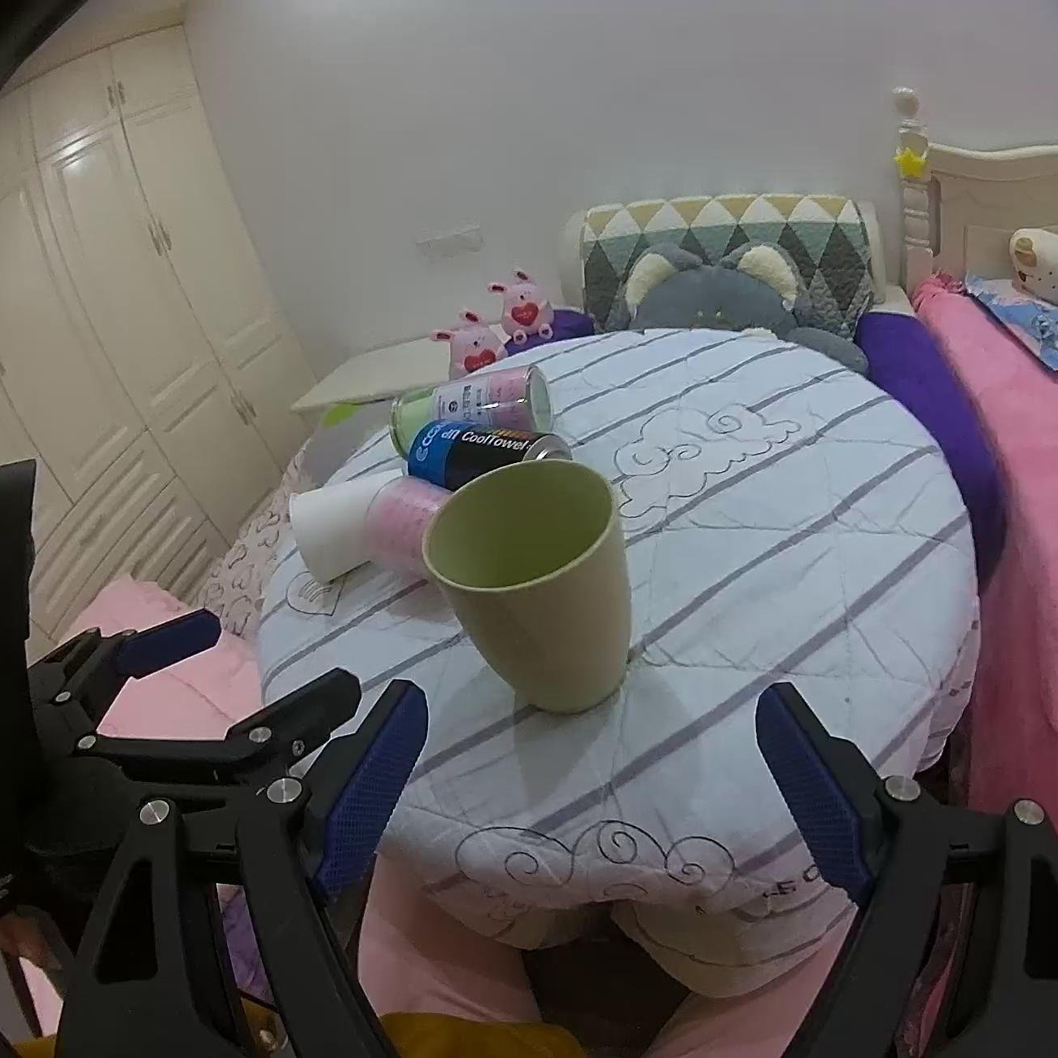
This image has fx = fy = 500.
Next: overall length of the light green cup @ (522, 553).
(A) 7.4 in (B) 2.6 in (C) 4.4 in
(C)
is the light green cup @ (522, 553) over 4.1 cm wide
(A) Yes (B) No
(A)
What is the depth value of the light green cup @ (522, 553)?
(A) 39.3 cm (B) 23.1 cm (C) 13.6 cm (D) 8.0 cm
(B)
